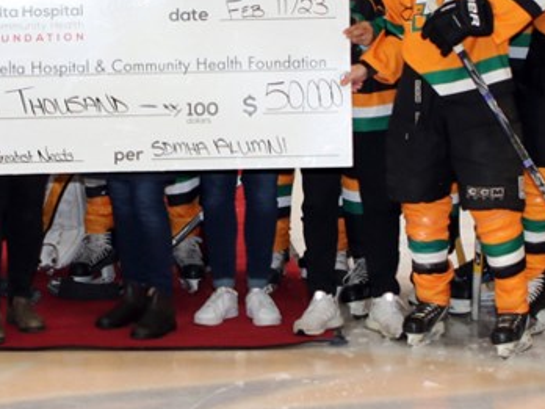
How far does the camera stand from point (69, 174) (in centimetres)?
547

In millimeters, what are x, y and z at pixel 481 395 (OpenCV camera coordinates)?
(527, 483, 4427)

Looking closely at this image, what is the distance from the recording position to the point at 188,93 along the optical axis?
5006mm

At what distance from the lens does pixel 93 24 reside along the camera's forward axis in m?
4.95

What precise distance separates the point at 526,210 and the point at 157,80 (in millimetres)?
1149

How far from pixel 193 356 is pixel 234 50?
2.98 ft

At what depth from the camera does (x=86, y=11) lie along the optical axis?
4.94 m

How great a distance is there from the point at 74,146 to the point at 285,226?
2.97ft

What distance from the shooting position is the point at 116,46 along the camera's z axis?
196 inches

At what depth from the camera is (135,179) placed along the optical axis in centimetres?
504

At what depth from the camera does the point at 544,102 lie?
5112mm

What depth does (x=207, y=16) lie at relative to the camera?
4992 mm

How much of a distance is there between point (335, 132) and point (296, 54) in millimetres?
256

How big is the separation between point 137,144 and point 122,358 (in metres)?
0.63

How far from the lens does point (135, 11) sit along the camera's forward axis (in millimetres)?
4953

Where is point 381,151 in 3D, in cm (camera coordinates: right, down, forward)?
(32, -16, 512)

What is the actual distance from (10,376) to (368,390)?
94cm

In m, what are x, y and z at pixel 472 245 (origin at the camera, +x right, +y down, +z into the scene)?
(0.76, 0.15, 6.63)
